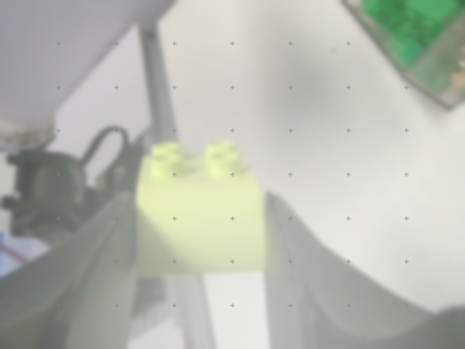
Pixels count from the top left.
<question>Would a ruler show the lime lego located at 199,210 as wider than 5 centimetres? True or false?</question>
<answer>False</answer>
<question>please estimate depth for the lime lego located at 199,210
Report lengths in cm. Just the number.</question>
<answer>13.6</answer>
